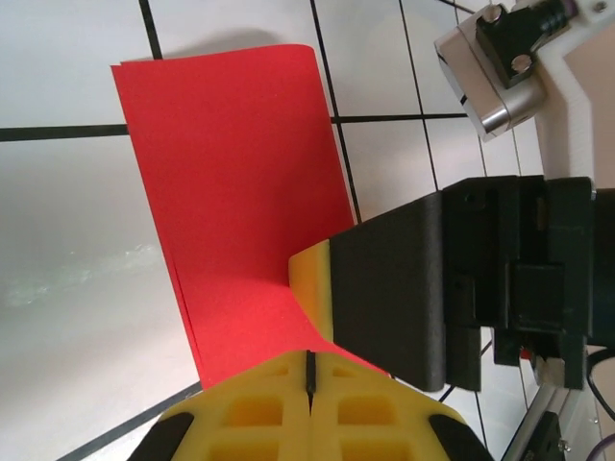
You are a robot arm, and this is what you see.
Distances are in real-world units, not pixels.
need distance pixel (96, 436) to pixel (510, 55)
Say it as you would aloud.
seven inches
In this picture, how far from the camera is pixel (402, 362)? Say it as you would aloud.
five inches
Please tell me the depth of pixel (57, 96) as seen from the camera. Say it as you would aloud.
five inches
Estimate the distance from the camera to pixel (104, 18). Say it as you would aloud.
five inches
From this vantage point, how far off is pixel (399, 247)? Say it as you would aloud.
four inches
